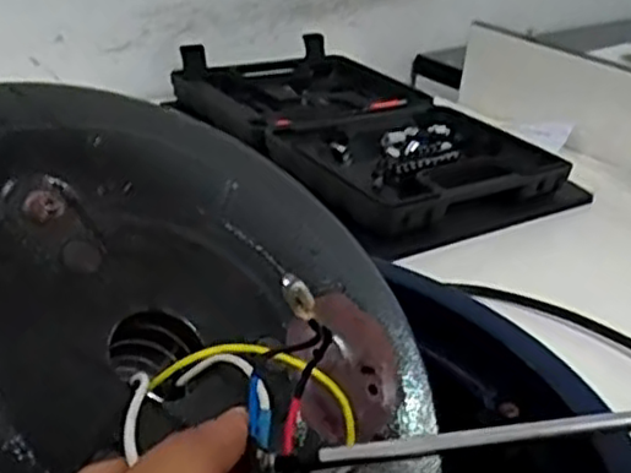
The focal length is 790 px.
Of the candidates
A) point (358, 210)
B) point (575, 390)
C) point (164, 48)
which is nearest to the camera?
point (575, 390)

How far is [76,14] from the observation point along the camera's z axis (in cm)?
74.4

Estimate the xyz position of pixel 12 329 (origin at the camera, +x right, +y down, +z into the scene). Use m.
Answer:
(-0.088, 0.027, 0.235)

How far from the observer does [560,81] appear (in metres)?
0.777

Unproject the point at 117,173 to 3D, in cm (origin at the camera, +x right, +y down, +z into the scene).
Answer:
(-7.2, -2.3, 29.0)

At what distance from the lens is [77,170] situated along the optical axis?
0.281 metres

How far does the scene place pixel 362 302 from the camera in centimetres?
31.9

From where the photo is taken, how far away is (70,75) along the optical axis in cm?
74.6

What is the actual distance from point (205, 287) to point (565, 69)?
59.7 centimetres

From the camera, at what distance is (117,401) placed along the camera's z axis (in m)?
0.236

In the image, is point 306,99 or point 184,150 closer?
point 184,150

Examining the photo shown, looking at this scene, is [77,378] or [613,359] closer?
[77,378]

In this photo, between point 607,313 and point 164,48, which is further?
point 164,48

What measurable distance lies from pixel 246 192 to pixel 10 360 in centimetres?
12.1

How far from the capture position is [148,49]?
0.794 m

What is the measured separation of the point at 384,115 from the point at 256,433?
1.755 feet

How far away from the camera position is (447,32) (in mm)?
1057

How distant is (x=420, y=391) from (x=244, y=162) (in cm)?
11.7

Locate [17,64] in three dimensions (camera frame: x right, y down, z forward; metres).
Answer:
(-0.265, -0.153, 0.719)

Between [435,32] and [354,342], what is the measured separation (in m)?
0.837

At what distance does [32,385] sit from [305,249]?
0.124m

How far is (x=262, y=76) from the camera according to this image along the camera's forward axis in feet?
2.663

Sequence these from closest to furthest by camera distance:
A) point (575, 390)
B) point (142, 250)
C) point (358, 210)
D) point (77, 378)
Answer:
point (77, 378)
point (142, 250)
point (575, 390)
point (358, 210)
